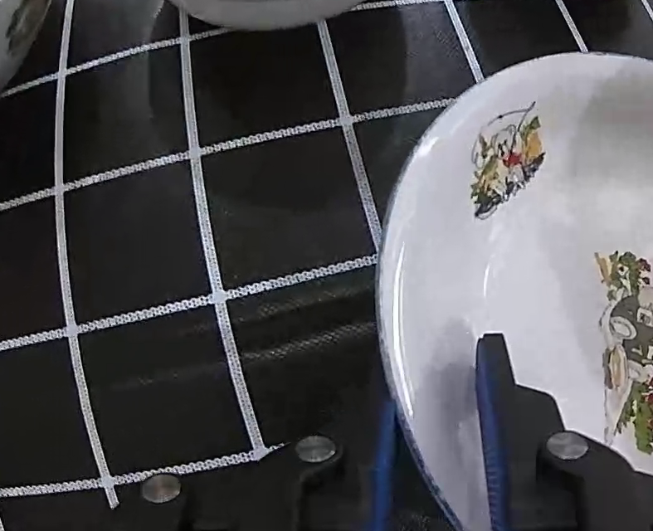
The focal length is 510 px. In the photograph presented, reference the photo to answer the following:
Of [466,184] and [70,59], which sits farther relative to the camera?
[70,59]

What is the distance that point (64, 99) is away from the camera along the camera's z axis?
162mm

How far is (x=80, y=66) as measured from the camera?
165mm

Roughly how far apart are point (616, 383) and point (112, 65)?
200 mm

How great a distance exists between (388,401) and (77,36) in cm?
17.4

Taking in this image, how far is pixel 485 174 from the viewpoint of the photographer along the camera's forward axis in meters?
0.13

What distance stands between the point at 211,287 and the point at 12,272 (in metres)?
0.07

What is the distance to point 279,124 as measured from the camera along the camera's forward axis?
16.0cm

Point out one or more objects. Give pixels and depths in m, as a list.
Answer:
- white grid (218, 297): 0.148 m

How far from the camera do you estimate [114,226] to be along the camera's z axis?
15.3 cm

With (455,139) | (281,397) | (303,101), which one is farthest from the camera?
(303,101)

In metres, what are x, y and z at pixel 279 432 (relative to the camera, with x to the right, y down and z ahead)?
(-0.015, 0.047, 0.140)

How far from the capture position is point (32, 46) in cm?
16.7

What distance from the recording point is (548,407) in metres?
0.09

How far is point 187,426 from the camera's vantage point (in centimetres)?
14.0

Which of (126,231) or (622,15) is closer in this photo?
(126,231)

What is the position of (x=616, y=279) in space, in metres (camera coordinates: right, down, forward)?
(0.089, 0.006, 0.139)

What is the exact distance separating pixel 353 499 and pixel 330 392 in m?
0.07
